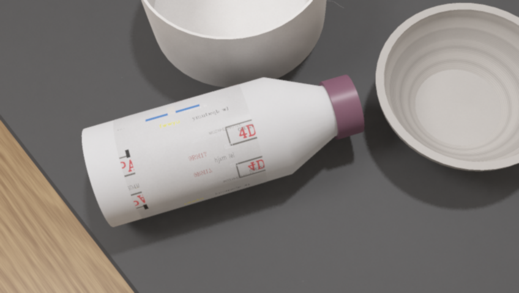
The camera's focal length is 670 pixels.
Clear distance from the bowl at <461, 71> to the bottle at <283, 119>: 1.1 cm
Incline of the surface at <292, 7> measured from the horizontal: 0 degrees
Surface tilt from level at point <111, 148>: 3 degrees
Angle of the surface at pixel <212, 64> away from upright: 1 degree
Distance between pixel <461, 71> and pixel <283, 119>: 11.6 cm
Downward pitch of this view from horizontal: 67 degrees
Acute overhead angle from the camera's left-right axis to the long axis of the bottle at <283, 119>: 17 degrees
